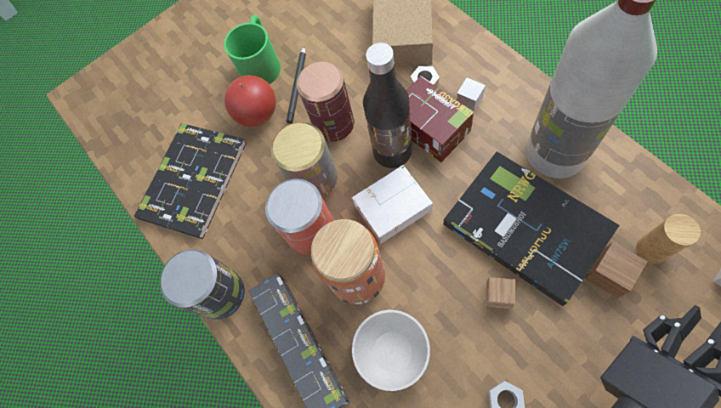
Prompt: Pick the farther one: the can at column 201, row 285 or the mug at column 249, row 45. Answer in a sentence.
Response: The mug sits farther back.

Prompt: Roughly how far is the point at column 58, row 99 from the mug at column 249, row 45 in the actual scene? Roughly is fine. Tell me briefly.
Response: Around 0.36 meters, point to point.

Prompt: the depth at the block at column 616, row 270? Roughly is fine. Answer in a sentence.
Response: That's 0.61 meters.

